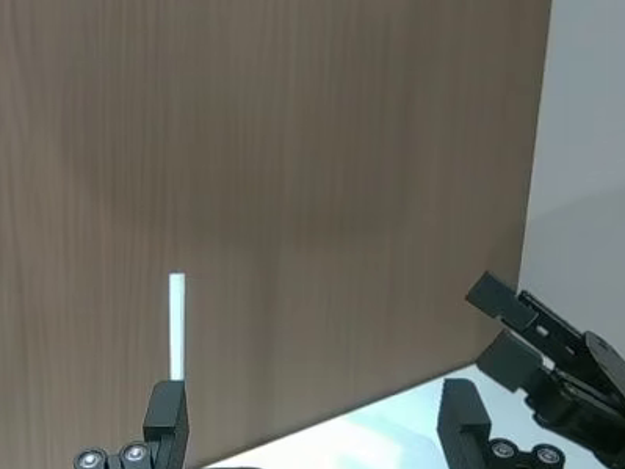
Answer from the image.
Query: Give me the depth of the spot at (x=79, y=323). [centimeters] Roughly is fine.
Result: 42 centimeters
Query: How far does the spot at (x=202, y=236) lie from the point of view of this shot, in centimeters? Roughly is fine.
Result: 48 centimeters
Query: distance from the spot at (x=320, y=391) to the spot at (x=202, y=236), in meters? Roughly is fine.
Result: 0.23 meters
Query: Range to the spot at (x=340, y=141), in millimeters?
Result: 570 millimeters
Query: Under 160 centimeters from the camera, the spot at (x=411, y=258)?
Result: yes
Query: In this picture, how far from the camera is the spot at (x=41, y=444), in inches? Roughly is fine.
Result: 16 inches
